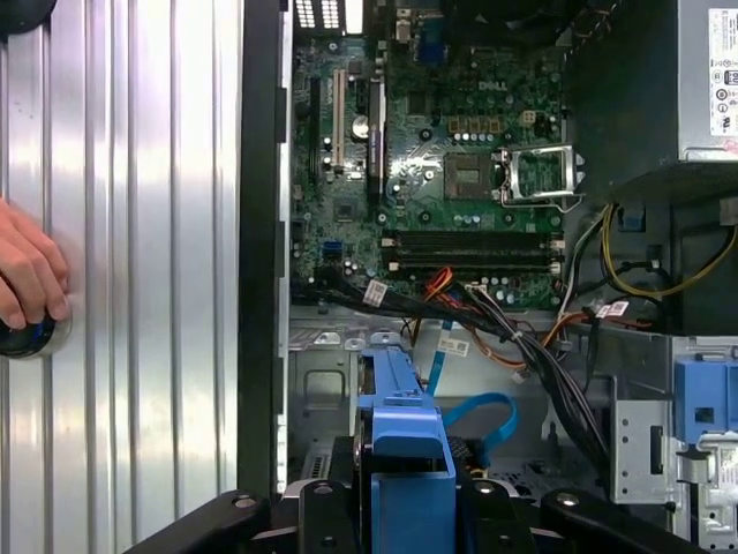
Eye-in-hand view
Q: The round dark knob located at <22, 337> is how far from the camera?
A: 0.383 metres.
Q: The ridged worktop located at <151, 290> is how far from the camera?
A: 0.425 metres.
Q: The surface at <674, 346> is how far from the camera?
A: 0.268 metres.
